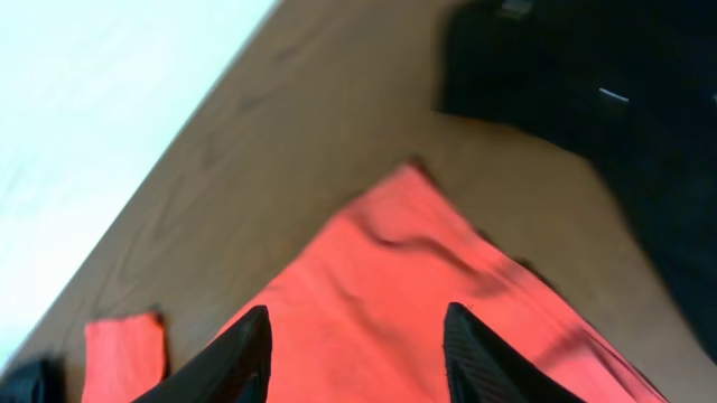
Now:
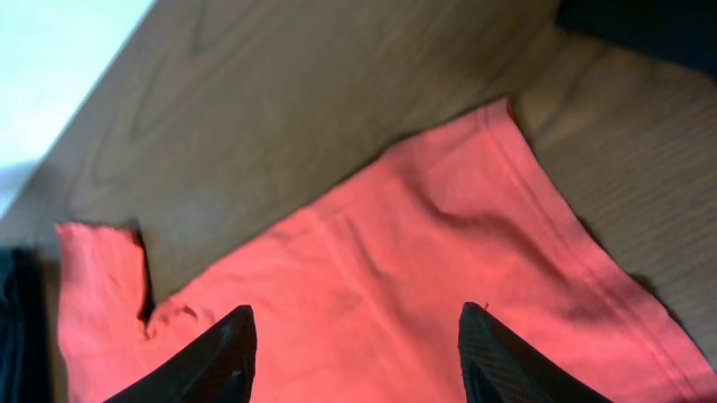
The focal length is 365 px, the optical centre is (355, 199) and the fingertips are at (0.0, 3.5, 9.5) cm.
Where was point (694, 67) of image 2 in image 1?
[523, 126]
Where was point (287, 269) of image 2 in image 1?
[282, 314]
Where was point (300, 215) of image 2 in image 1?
[289, 268]
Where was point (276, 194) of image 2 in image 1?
[269, 258]
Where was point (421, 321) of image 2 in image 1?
[381, 327]
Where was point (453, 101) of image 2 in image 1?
[381, 167]
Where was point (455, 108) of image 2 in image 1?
[383, 170]
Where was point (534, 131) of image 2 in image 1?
[436, 176]
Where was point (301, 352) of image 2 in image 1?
[298, 380]
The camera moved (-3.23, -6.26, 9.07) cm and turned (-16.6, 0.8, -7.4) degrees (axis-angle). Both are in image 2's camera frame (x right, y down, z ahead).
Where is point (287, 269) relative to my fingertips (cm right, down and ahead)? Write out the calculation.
Match in image 1: (282, 314)
Lens distortion: small
Corrected for the turn = (282, 314) rotated by (16.6, -0.8, 7.4) degrees = (273, 195)
Parallax in y = 195 - 269 = -74 px
Pixels from centre = 195 - 199 = -4 px
Depth = (focal length * move down - pixels from centre * move ahead) / parallax = (365 * (-6.26) - (-4) * 9.07) / (-74) = (-2284.9 - (-36.28)) / (-74) = -2248.62 / (-74) = 30.4 cm
Right of the camera = (x - centre x) * depth / focal length = (287 - 355) * 30.4 / 365 = -5.7 cm
Down from the camera = (y - centre y) * depth / focal length = (269 - 199) * 30.4 / 365 = 5.8 cm
From the fingertips = (right, down, depth) - fingertips = (-5.7, 5.8, 30.4) - (0.0, 3.5, 9.5) = (-5.7, 2.3, 20.9) cm
Would closing now pinch that exact spot? no
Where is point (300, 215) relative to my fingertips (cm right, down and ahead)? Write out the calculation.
Match in image 1: (289, 268)
Lens distortion: small
Corrected for the turn = (289, 268) rotated by (16.6, -0.8, 7.4) degrees = (283, 152)
Parallax in y = 152 - 215 = -63 px
Pixels from centre = 152 - 199 = -47 px
Depth = (focal length * move down - pixels from centre * move ahead) / parallax = (365 * (-6.26) - (-47) * 9.07) / (-63) = (-2284.9 - (-426.29)) / (-63) = -1858.61 / (-63) = 29.5 cm
Right of the camera = (x - centre x) * depth / focal length = (300 - 355) * 29.5 / 365 = -4.4 cm
Down from the camera = (y - centre y) * depth / focal length = (215 - 199) * 29.5 / 365 = 1.3 cm
From the fingertips = (right, down, depth) - fingertips = (-4.4, 1.3, 29.5) - (0.0, 3.5, 9.5) = (-4.4, -2.2, 20.0) cm
Would closing now pinch that exact spot? no
